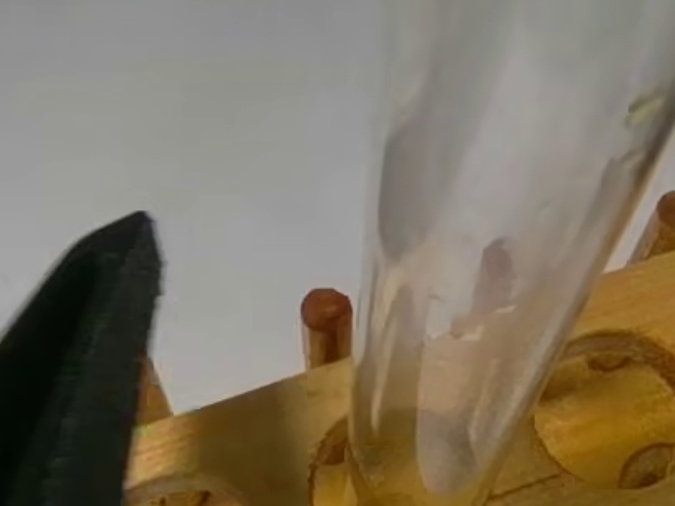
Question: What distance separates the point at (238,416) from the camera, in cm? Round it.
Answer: about 14 cm

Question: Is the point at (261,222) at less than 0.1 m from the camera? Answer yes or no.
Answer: no

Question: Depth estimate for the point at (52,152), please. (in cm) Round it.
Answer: about 27 cm

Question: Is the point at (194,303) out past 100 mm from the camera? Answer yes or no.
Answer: yes

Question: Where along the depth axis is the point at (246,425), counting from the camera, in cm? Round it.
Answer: about 14 cm

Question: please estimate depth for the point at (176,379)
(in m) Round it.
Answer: about 0.24 m

